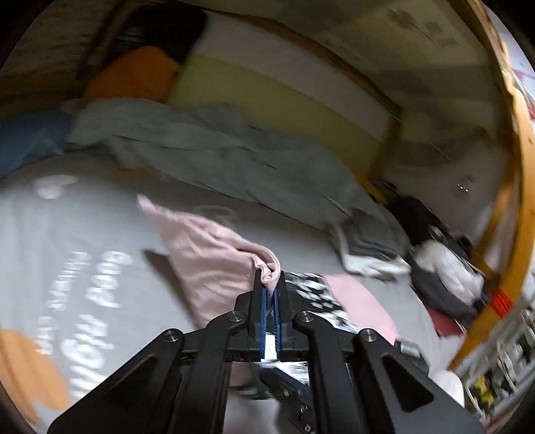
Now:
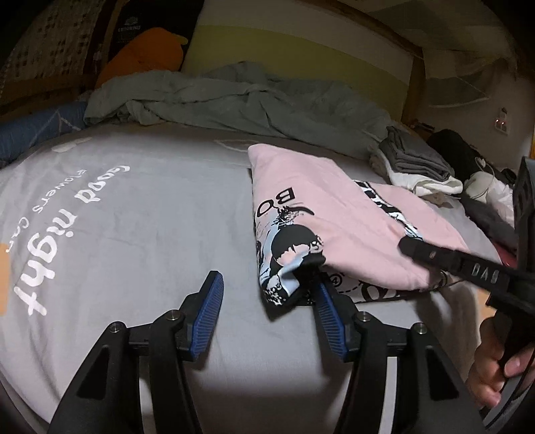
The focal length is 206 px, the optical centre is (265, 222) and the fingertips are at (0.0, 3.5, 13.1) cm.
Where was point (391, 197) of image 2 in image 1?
[341, 289]
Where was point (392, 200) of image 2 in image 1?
[339, 295]
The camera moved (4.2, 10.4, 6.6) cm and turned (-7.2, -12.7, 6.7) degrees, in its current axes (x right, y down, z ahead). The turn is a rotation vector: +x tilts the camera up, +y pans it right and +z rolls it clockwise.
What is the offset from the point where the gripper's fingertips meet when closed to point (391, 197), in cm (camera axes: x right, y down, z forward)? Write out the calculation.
Same point in image 1: (341, 289)
Lens distortion: too large to triangulate
Depth by eye ≈ 27.0 cm
Right of the camera ≈ 19.2 cm
Down from the camera ≈ -3.9 cm
Offset = (right, down, depth) - fingertips = (19.2, -3.9, 27.0) - (0.0, 3.5, 13.1) = (19.2, -7.4, 13.9) cm
Between the fingers? no
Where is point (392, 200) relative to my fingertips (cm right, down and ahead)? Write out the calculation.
Same point in image 1: (339, 295)
Lens distortion: too large to triangulate
Depth by eye ≈ 26.1 cm
Right of the camera ≈ 18.6 cm
Down from the camera ≈ -3.3 cm
Offset = (right, down, depth) - fingertips = (18.6, -3.3, 26.1) - (0.0, 3.5, 13.1) = (18.6, -6.8, 13.0) cm
Between the fingers? no
